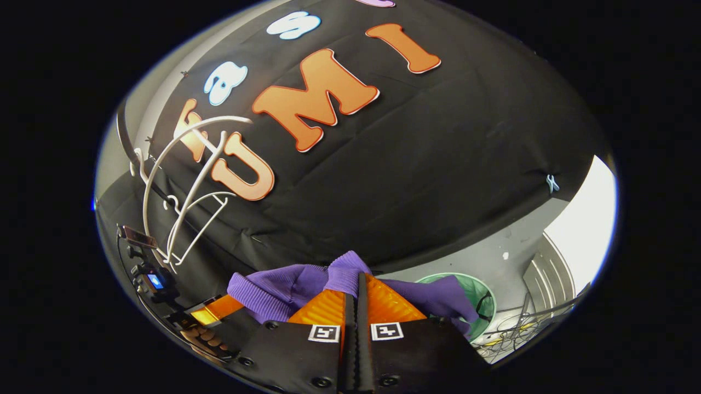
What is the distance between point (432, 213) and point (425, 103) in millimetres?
593

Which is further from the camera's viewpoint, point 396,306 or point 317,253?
point 317,253

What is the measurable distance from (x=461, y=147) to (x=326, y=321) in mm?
759

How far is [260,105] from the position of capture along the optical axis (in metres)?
0.490

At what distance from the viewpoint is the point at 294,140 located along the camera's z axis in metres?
0.587

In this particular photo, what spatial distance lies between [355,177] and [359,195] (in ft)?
0.336

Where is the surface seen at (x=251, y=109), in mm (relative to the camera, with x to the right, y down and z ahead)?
(-376, -393, 495)

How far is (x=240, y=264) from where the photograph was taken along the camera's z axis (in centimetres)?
86.8

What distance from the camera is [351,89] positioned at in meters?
0.474

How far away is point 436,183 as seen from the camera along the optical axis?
70.7cm

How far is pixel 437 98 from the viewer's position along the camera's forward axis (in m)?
0.469

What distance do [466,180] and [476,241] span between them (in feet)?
2.054

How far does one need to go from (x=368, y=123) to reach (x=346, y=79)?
0.202 meters

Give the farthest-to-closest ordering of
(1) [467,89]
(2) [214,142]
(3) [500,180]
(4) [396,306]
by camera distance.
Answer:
(3) [500,180] > (2) [214,142] > (1) [467,89] > (4) [396,306]

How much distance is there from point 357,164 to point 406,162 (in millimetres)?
189

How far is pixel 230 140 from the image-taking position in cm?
55.7

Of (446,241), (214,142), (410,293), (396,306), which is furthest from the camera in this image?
(446,241)

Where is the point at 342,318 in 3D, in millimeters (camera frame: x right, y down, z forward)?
(-5, 73, 77)

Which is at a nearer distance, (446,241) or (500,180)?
(500,180)

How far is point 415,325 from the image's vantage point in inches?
2.37

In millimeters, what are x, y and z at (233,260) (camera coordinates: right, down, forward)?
(-731, 417, 852)

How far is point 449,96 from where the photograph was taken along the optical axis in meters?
0.456

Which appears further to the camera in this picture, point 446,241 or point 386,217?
point 446,241
